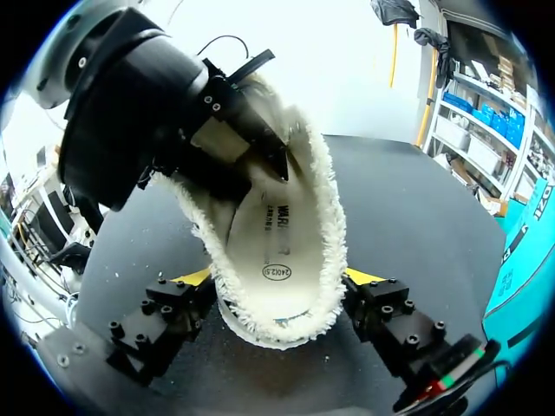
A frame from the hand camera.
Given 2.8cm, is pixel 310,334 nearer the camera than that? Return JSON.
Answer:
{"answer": false}
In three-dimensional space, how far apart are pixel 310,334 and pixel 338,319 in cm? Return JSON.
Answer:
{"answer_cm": 4.5}
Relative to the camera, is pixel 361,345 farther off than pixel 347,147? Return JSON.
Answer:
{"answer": false}
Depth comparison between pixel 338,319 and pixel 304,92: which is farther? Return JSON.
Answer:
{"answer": "pixel 304,92"}
